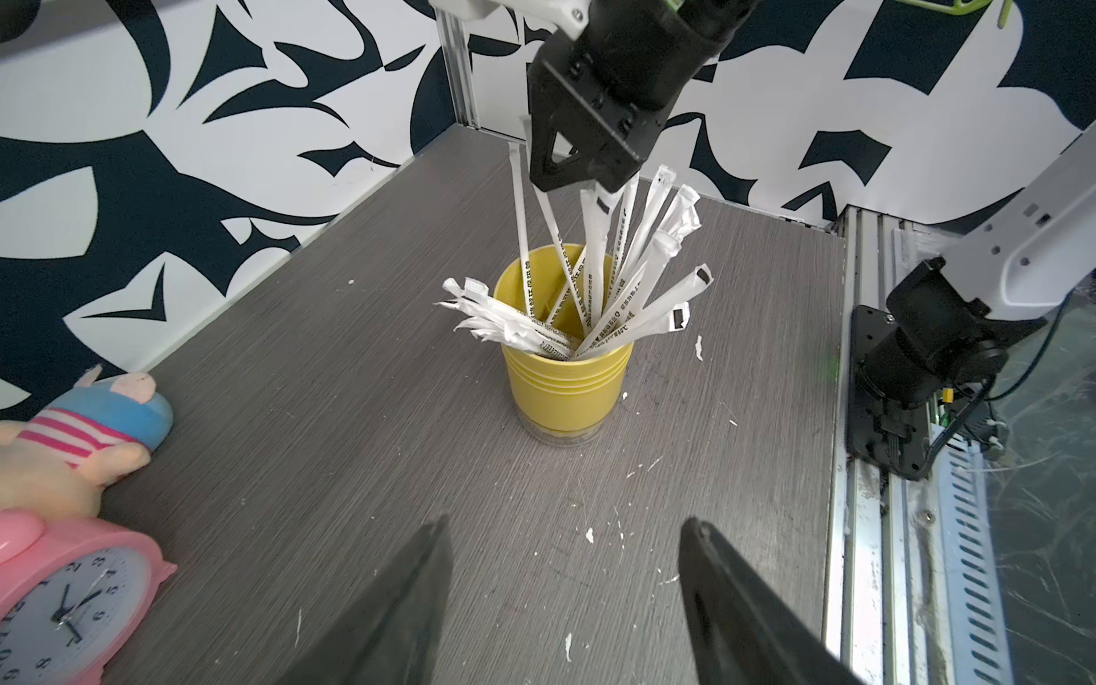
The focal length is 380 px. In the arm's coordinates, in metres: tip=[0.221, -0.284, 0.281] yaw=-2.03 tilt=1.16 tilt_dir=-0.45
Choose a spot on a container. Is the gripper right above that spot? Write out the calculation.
Container: at (565, 393)
Going straight down, the gripper lands at: (563, 626)
Error right in the picture ≈ 0.003 m
Error up in the picture ≈ 0.130 m
Picture right, in the arm's axes = (cos(yaw), sin(yaw)) = (cos(-2.03), sin(-2.03)) = (-0.443, -0.896)
Picture up, in the arm's axes = (-sin(yaw), cos(yaw)) = (0.896, -0.443)
Move = error right × picture right + error up × picture up = 0.003 × (-0.443, -0.896) + 0.130 × (0.896, -0.443) = (0.115, -0.060) m
Target = tip + move = (0.221, -0.284) + (0.115, -0.060) = (0.336, -0.344) m
Distance to move = √(0.115² + (-0.060)²) = 0.130 m
Lined up (within 0.02 m)? 0.130 ≥ 0.02, so no
